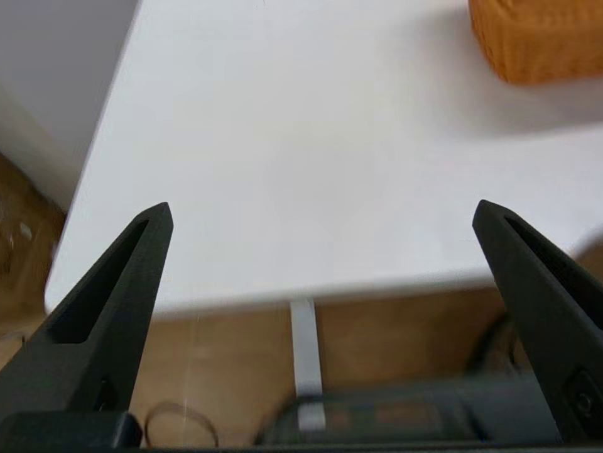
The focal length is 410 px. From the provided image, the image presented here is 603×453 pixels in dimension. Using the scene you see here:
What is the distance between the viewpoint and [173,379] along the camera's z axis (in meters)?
0.945

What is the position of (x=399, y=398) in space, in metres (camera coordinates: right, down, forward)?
(0.064, 0.112, 0.262)

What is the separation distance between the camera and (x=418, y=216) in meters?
0.324

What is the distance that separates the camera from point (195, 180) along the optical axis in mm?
380

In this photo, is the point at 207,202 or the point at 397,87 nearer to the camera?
the point at 207,202

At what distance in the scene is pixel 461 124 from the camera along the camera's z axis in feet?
1.216

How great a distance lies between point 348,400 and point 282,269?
106 mm

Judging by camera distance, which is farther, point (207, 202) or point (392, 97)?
point (392, 97)

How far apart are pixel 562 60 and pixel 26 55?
2.882 ft

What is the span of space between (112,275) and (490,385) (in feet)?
0.818

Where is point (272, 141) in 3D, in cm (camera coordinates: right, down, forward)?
(-2.8, -8.2, 39.3)

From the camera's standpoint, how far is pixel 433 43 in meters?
0.440

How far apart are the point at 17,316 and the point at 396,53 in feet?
3.867

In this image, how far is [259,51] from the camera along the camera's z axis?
47.6 cm

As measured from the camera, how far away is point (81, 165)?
1.030 meters

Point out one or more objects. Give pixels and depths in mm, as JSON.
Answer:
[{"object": "tan basket", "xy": [582, 38], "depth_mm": 324}]

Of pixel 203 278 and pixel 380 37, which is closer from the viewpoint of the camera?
pixel 203 278

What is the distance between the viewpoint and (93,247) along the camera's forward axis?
13.91 inches
